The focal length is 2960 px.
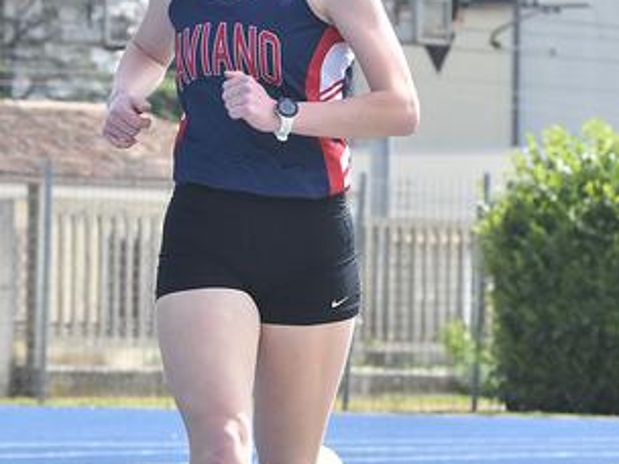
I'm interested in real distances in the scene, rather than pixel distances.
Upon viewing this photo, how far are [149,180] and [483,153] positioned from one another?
20.5 m

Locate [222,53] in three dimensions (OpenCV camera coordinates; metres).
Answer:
(-0.20, -0.42, 6.98)

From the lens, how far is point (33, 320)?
32.0 metres

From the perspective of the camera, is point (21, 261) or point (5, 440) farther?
point (21, 261)

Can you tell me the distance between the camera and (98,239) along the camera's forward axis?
32.4m

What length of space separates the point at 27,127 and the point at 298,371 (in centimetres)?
5572

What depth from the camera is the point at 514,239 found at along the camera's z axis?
3079 centimetres

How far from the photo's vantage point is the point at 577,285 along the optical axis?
99.7 feet

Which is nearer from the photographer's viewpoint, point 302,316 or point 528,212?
point 302,316

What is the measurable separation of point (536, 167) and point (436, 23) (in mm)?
9579

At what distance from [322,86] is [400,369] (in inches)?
1087

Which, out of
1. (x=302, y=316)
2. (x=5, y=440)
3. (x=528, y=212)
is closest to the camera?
(x=302, y=316)

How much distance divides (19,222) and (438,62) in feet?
35.2

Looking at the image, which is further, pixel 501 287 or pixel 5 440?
pixel 501 287

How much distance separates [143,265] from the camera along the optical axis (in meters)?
33.0

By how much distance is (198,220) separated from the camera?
6.99 meters

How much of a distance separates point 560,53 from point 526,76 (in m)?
2.44

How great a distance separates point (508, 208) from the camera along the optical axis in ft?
101

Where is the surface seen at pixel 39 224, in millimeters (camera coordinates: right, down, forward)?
(-2901, -78, 31900)

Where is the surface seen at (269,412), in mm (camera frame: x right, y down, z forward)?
(-97, 440, 7239)

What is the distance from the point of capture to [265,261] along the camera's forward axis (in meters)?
6.98

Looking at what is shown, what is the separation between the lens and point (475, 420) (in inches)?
1077

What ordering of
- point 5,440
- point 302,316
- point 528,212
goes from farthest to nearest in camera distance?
point 528,212, point 5,440, point 302,316
